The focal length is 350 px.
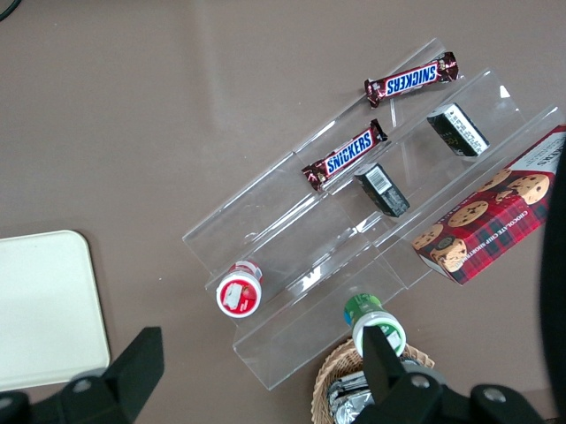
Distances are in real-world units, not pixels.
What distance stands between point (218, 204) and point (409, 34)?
16.25 inches

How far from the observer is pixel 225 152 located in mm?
578

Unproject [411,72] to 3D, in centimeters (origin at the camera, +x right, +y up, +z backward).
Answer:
(18.2, 20.2, -52.0)

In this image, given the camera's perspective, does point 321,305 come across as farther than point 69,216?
No

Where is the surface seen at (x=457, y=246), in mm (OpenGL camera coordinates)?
(177, -39, -370)

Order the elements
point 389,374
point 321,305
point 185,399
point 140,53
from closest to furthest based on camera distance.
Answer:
point 389,374, point 321,305, point 140,53, point 185,399

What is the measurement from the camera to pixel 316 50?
0.566 metres

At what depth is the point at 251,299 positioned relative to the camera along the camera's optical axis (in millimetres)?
434

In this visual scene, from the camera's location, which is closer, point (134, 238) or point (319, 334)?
point (319, 334)

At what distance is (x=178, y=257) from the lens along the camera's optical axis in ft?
1.931

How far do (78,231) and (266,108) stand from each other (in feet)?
1.216

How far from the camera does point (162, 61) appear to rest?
1.847 ft

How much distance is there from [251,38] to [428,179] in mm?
367

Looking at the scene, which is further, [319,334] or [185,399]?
[185,399]

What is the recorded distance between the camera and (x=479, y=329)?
0.610 meters

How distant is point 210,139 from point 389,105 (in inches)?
11.61

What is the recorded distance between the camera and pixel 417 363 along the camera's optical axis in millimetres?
569

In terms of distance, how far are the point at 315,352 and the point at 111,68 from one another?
54.2 cm

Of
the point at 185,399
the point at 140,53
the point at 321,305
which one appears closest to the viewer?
the point at 321,305

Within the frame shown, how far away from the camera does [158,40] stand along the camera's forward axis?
56.0 cm

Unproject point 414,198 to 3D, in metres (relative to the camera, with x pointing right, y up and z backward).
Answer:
(0.207, 0.018, -0.579)

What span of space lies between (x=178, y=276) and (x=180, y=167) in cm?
18.3

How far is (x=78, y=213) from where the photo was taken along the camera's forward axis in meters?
0.579
